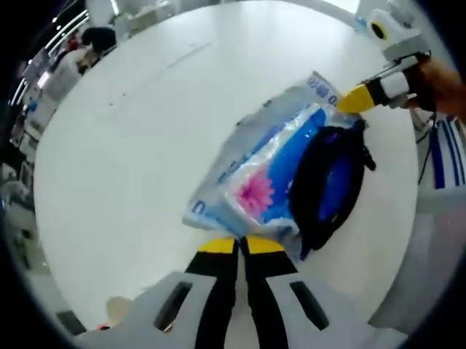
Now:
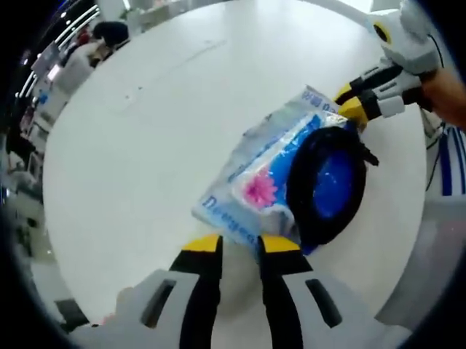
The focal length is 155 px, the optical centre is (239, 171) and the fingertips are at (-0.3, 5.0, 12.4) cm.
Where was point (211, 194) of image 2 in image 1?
[199, 198]
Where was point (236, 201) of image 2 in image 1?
[227, 206]
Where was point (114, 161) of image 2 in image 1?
[105, 167]
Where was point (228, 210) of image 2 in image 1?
[220, 214]
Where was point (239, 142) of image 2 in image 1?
[232, 134]
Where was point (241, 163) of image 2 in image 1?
[233, 159]
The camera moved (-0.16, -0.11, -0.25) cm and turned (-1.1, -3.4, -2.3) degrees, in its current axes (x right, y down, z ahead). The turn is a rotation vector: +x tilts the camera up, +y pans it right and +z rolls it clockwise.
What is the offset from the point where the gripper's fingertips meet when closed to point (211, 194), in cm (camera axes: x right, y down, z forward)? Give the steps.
In image 1: (199, 198)
Lens distortion: small
With the camera's turn undone = (199, 198) rotated by (1.1, 3.4, 2.3) degrees = (208, 193)
Shift in x = 208 − 211 = -3 px, too small to triangulate
Depth ≈ 14.5 cm
Right of the camera = (x − centre x) × depth / focal length = (211 − 239) × 14.5 / 155 = -2.6 cm
Down from the camera = (y − centre y) × depth / focal length = (194 − 171) × 14.5 / 155 = 2.2 cm
From the fingertips = (right, down, depth) − fingertips = (-2.6, 2.2, 14.5) − (-0.3, 5.0, 12.4) = (-2.3, -2.8, 2.1) cm
Between the fingers? no
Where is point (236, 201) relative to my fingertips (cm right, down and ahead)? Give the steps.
In image 1: (227, 206)
Lens distortion: small
With the camera's turn undone = (227, 206) rotated by (1.1, 3.4, 2.3) degrees = (235, 202)
Shift in x = 235 − 236 = -1 px, too small to triangulate
Depth ≈ 13.6 cm
Right of the camera = (x − centre x) × depth / focal length = (236 − 239) × 13.6 / 155 = -0.3 cm
Down from the camera = (y − centre y) × depth / focal length = (201 − 171) × 13.6 / 155 = 2.6 cm
From the fingertips = (right, down, depth) − fingertips = (-0.3, 2.6, 13.6) − (-0.3, 5.0, 12.4) = (0.0, -2.4, 1.2) cm
Between the fingers? no
